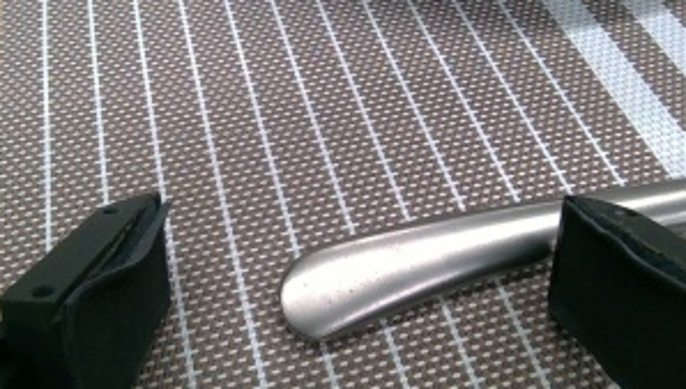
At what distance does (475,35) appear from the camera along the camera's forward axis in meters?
0.141

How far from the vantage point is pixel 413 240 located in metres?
0.103

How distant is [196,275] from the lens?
10.3cm

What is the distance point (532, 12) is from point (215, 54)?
91mm

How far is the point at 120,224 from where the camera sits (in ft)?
0.257

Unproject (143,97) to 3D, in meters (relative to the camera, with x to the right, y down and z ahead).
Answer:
(-0.051, -0.025, 0.125)

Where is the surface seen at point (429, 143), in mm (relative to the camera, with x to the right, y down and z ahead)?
(21, -12, 122)

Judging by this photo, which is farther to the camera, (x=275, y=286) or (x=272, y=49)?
(x=272, y=49)

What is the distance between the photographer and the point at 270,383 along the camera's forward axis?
9.3 centimetres

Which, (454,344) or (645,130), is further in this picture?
(645,130)

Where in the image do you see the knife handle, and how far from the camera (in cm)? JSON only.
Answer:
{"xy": [404, 265], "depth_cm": 10.0}

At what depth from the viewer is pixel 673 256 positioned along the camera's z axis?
6.9 cm

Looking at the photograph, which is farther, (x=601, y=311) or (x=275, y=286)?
(x=275, y=286)

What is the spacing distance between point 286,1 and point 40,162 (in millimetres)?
80

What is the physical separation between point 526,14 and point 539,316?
0.291 ft

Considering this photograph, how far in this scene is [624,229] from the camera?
77mm

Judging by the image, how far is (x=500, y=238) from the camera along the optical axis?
0.345 feet

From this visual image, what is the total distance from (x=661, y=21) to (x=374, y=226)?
0.354 ft
